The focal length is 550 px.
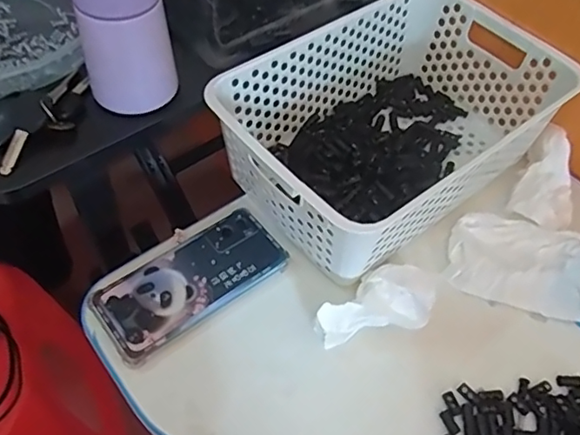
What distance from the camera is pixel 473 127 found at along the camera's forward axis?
25.03 inches

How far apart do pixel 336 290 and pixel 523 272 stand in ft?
0.573

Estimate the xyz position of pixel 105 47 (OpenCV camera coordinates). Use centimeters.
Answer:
(-14.3, -13.2, 42.8)

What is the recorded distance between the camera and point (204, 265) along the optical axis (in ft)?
1.618

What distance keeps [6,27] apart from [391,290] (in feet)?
1.455

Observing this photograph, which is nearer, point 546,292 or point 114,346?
point 114,346

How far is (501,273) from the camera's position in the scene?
0.500 meters

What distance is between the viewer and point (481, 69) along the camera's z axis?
2.027 ft

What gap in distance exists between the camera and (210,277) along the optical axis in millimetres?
487

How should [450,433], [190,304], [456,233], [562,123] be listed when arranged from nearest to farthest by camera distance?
[450,433], [190,304], [456,233], [562,123]

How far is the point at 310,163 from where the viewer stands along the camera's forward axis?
1.834ft

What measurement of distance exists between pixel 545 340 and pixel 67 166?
0.426 m

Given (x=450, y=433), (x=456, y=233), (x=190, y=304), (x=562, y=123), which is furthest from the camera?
(x=562, y=123)

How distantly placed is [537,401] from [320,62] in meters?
0.374

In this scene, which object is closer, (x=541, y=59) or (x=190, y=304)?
(x=190, y=304)

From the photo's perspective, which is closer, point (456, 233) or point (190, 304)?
point (190, 304)

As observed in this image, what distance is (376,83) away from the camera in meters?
0.662

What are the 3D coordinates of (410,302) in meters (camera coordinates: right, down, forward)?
(0.101, 0.072, 0.466)

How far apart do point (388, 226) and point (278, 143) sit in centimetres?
21.1

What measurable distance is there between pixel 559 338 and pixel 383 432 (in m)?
0.179

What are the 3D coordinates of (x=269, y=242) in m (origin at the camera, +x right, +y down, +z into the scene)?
(-0.019, 0.023, 0.510)

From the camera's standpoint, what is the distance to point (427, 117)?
2.097 feet

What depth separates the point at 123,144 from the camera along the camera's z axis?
470 mm
